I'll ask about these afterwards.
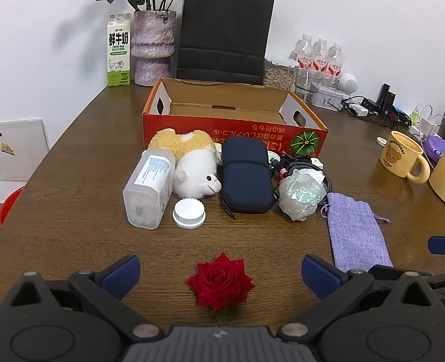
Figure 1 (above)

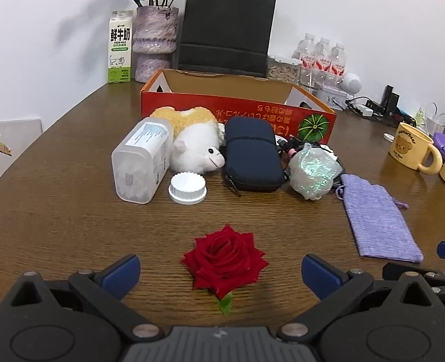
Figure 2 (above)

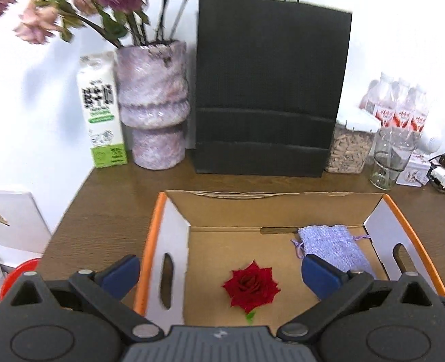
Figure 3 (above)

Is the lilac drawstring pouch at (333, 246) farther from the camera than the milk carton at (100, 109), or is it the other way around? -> The milk carton.
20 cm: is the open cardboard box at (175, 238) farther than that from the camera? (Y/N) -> Y.
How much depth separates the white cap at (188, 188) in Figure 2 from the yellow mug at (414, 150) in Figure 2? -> About 17.0 cm.
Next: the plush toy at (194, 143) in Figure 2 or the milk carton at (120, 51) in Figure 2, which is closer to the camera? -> The plush toy.
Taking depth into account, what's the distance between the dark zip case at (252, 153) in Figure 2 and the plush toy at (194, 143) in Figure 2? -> About 7.2 cm.
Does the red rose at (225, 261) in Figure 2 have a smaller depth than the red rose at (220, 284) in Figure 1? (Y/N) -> Y.
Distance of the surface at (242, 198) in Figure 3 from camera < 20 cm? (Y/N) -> N.
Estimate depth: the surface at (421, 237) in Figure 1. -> About 34.1 cm.
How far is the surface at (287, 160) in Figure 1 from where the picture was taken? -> About 43.1 cm.
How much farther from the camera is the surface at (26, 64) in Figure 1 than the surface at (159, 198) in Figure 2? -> 41.9 cm.
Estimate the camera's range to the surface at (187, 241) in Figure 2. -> About 22.3 cm.
